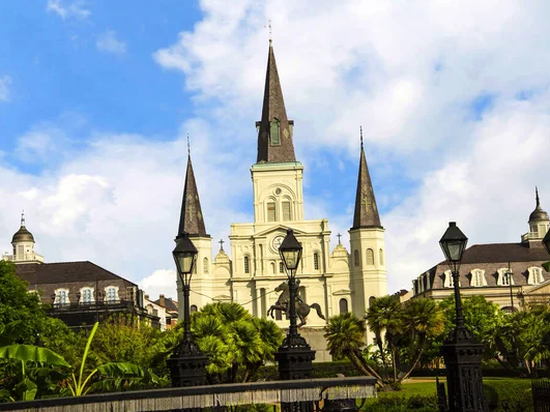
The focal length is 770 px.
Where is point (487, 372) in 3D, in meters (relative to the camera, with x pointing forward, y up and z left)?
(50.34, -10.86, -13.87)

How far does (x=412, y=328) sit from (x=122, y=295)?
144 feet

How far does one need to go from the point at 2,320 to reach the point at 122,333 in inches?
322

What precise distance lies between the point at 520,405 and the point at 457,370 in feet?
41.6

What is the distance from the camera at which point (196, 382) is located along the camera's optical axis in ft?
44.1

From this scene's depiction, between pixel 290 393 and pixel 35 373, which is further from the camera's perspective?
pixel 35 373

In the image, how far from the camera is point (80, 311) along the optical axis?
74698mm

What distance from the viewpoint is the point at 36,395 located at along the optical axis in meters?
20.9

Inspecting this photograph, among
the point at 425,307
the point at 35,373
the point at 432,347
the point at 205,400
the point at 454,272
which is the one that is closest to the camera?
the point at 205,400

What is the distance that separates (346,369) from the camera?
1921 inches

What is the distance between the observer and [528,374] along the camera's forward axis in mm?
43827

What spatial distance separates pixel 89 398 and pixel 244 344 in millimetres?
24571

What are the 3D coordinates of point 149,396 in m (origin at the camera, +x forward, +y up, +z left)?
(12.01, -2.96, 1.94)

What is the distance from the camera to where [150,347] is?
40959 millimetres

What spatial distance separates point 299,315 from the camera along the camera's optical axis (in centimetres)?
5317

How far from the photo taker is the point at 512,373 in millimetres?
47232

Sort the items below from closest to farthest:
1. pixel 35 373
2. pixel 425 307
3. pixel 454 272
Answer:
1. pixel 454 272
2. pixel 35 373
3. pixel 425 307

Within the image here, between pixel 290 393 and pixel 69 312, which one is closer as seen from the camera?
pixel 290 393

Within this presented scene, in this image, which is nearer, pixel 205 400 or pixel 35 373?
pixel 205 400

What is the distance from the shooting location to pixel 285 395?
12.7m

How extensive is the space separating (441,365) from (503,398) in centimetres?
3953

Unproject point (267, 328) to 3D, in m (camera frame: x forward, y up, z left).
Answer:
(39.45, -6.25, 0.37)

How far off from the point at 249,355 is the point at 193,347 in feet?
75.6
